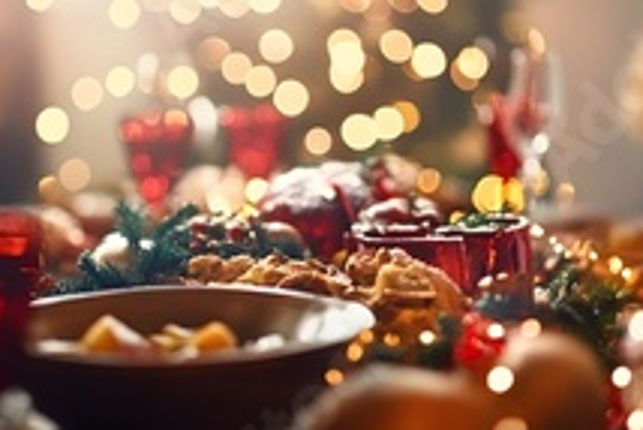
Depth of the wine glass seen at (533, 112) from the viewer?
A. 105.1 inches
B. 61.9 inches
A.
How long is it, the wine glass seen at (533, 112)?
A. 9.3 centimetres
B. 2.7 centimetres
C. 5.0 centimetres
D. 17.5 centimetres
D.
